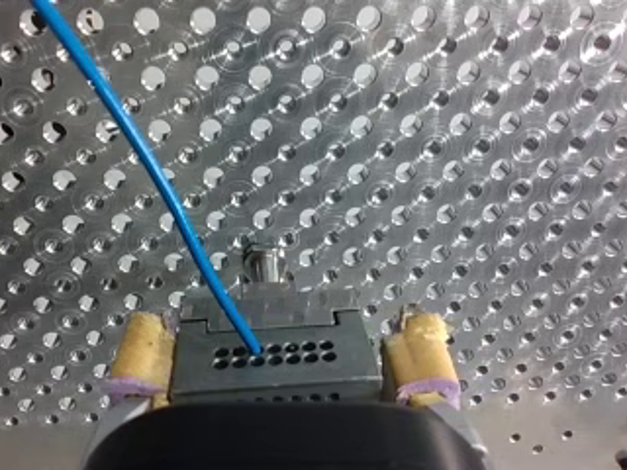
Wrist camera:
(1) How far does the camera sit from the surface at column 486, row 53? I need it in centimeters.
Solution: 23.0 cm
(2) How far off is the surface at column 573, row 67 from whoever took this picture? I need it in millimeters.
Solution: 236 mm
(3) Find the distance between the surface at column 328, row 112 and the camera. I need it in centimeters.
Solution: 23.3 cm
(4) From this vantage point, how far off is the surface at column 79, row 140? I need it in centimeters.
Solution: 22.7 cm
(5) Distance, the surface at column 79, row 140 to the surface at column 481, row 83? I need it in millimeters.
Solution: 157 mm
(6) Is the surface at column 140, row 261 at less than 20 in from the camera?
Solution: yes
